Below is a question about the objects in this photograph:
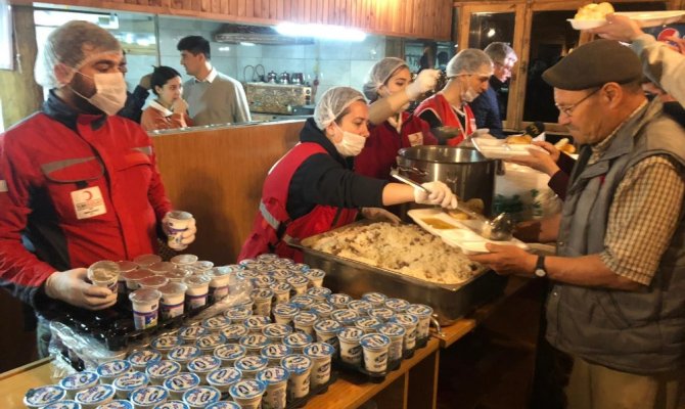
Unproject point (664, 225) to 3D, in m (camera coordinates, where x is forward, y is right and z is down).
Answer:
(1.33, 0.82, 0.05)

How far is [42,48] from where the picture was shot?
155 centimetres

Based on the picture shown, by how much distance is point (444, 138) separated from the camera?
111 inches

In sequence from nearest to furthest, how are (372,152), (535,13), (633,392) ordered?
(633,392), (372,152), (535,13)

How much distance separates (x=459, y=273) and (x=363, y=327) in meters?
0.42

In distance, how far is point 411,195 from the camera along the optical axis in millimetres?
1770

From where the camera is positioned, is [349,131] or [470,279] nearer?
[470,279]

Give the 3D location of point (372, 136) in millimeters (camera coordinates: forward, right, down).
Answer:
(2660, 153, -345)

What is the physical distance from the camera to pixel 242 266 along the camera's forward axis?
5.57ft

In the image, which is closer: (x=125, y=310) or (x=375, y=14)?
(x=125, y=310)

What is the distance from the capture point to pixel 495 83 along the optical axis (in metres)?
4.68

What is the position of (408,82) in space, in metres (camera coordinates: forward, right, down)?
(2.93, 0.37, -0.68)

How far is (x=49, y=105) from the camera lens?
1.52m

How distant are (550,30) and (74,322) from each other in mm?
4945

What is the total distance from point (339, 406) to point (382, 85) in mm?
2092

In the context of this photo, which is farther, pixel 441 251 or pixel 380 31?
pixel 380 31

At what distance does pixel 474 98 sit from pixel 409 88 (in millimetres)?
1028

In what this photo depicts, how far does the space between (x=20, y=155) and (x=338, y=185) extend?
927 mm

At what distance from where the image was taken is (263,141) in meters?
3.08

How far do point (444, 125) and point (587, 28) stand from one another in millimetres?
1249

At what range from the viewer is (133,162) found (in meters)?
1.65

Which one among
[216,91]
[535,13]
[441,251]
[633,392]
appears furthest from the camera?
[535,13]

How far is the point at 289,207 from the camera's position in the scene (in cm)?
191
